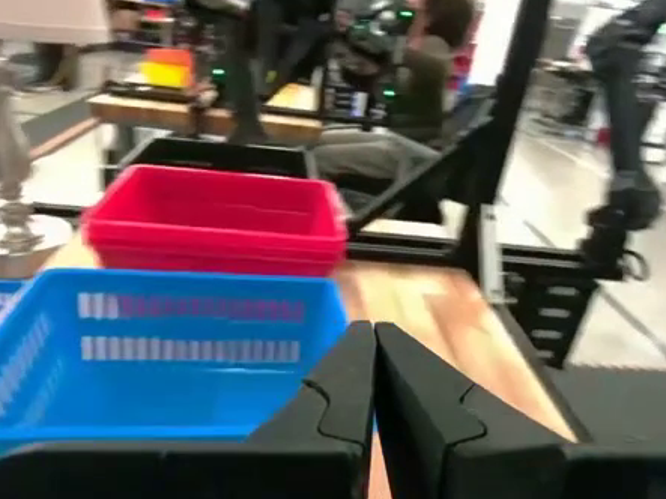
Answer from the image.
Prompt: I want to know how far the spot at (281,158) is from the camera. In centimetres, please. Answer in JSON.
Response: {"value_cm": 47.5}

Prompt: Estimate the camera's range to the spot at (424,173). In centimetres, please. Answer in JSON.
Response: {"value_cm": 72.1}

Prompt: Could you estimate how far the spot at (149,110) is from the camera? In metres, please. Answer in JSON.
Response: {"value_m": 1.638}

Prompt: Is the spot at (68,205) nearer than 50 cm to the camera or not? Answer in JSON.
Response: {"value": false}

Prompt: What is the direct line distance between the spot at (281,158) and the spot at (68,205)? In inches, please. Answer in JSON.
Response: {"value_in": 18.8}

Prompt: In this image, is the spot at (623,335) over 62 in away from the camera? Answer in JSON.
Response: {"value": true}

